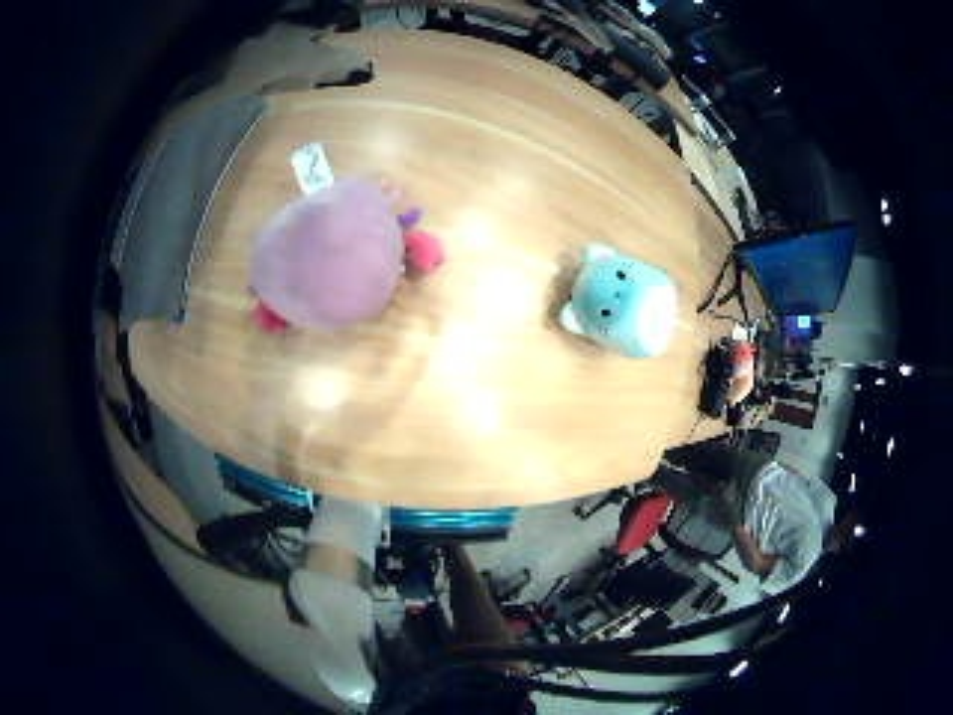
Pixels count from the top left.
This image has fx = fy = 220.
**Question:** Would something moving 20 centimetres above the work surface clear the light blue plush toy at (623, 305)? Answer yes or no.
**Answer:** yes

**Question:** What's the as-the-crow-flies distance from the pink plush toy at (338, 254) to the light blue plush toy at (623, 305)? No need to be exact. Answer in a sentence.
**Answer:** The straight-line distance between the pink plush toy at (338, 254) and the light blue plush toy at (623, 305) is 23 centimetres.

